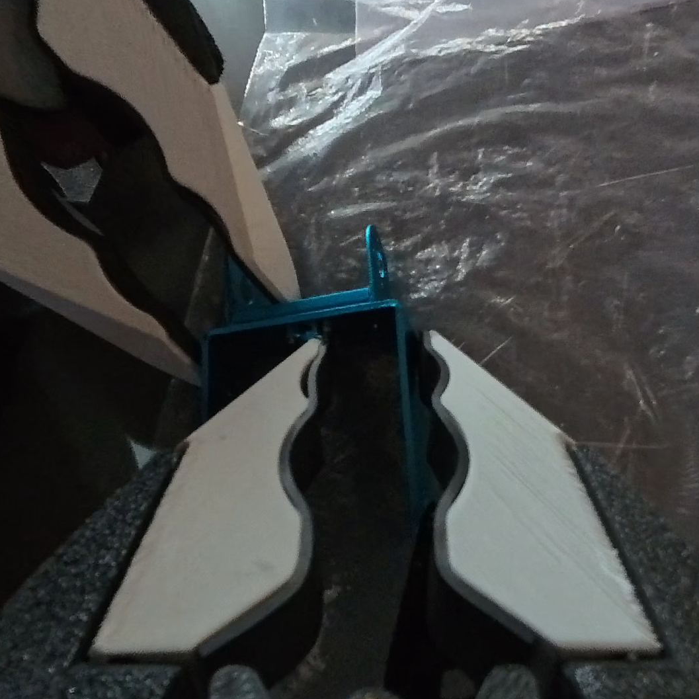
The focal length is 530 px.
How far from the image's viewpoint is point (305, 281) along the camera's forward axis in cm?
17.5

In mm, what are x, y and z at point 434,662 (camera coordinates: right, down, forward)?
(22, 81, 129)

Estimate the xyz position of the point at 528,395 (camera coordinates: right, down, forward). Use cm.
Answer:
(5.0, 1.4, 14.3)

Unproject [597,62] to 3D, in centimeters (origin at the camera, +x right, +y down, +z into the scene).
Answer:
(7.6, -8.6, 16.5)

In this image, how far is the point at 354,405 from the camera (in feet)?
0.515

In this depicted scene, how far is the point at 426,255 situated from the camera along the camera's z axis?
0.164 meters

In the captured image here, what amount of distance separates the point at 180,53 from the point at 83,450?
0.407 ft

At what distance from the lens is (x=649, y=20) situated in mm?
164

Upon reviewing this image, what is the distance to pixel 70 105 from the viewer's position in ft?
0.568

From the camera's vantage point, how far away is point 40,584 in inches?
2.78

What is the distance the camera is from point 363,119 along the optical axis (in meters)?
0.186

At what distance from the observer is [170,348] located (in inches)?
5.83

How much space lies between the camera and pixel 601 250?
14.9cm
